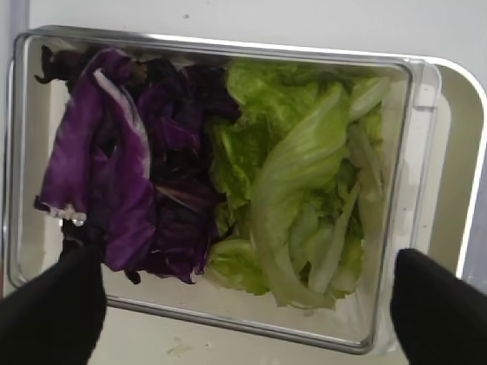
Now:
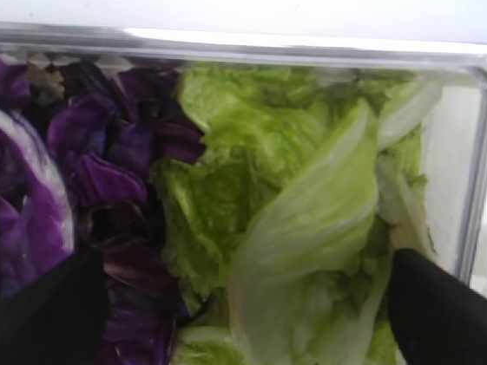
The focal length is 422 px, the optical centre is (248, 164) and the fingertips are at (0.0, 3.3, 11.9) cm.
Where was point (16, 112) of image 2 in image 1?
[123, 86]
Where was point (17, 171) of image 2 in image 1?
[113, 127]
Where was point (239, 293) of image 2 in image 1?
[258, 201]
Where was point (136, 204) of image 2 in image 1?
[194, 148]
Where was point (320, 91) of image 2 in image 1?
[314, 76]
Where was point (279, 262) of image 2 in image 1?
[284, 176]
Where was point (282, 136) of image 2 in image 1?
[290, 108]
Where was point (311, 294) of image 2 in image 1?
[304, 211]
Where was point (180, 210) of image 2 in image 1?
[224, 149]
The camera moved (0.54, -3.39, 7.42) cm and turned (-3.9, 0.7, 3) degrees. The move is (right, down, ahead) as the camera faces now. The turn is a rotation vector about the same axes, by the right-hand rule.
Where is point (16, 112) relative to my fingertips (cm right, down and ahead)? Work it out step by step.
In image 1: (123, 86)
Lens distortion: small
Corrected for the turn = (123, 86) rotated by (3.9, -0.7, -3) degrees = (111, 62)
Parallax in x = 111 − 16 = 95 px
Pixels from centre = 111 − 248 = -137 px
Depth = (focal length × move right − pixels from centre × move ahead) ÷ parallax = (422 × 0.54 − (-137) × 7.42) ÷ 95 = (227.88 − (-1016.54)) ÷ 95 = 1244.42 ÷ 95 = 13.1 cm
Right of the camera = (x − centre x) × depth ÷ focal length = (16 − 248) × 13.1 ÷ 422 = -7.2 cm
Down from the camera = (y − centre y) × depth ÷ focal length = (112 − 164) × 13.1 ÷ 422 = -1.6 cm
Offset = (right, down, depth) − fingertips = (-7.2, -1.6, 13.1) − (0.0, 3.3, 11.9) = (-7.2, -4.9, 1.2) cm
Between the fingers? no
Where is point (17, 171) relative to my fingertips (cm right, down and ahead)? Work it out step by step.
In image 1: (113, 127)
Lens distortion: small
Corrected for the turn = (113, 127) rotated by (3.9, -0.7, -3) degrees = (104, 105)
Parallax in x = 104 − 17 = 87 px
Pixels from centre = 104 − 248 = -144 px
Depth = (focal length × move right − pixels from centre × move ahead) ÷ parallax = (422 × 0.54 − (-144) × 7.42) ÷ 87 = (227.88 − (-1068.48)) ÷ 87 = 1296.36 ÷ 87 = 14.9 cm
Right of the camera = (x − centre x) × depth ÷ focal length = (17 − 248) × 14.9 ÷ 422 = -8.2 cm
Down from the camera = (y − centre y) × depth ÷ focal length = (171 − 164) × 14.9 ÷ 422 = 0.2 cm
Offset = (right, down, depth) − fingertips = (-8.2, 0.2, 14.9) − (0.0, 3.3, 11.9) = (-8.2, -3.1, 3.0) cm
Between the fingers? no
